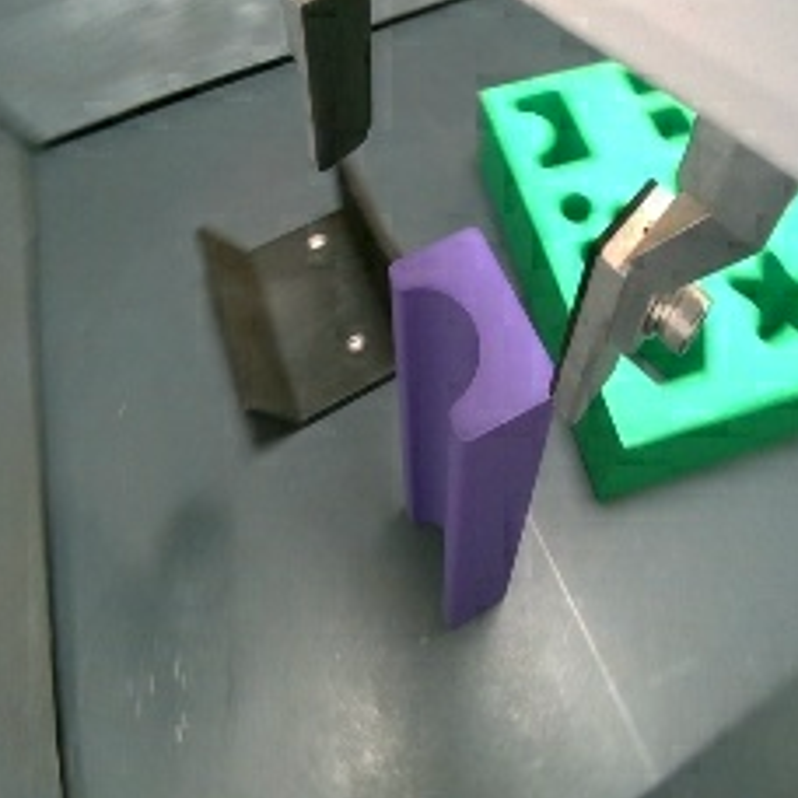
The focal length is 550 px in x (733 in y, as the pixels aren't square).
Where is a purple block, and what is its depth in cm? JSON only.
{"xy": [463, 463], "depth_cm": 17.0}
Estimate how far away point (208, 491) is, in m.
0.320
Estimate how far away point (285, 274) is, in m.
0.383
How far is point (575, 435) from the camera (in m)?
0.327
